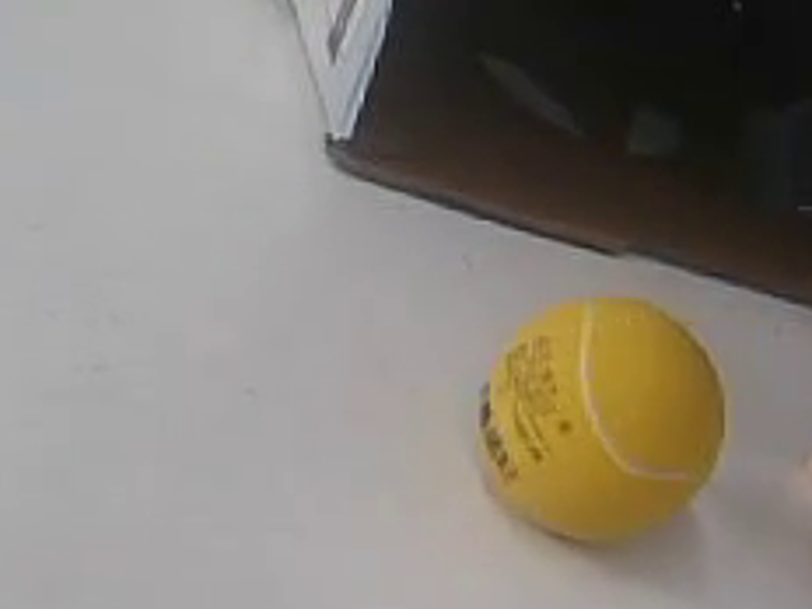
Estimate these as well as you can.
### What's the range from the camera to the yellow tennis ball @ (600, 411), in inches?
I'd estimate 15.1 inches.

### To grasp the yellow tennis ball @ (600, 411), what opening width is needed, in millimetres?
About 58 millimetres.

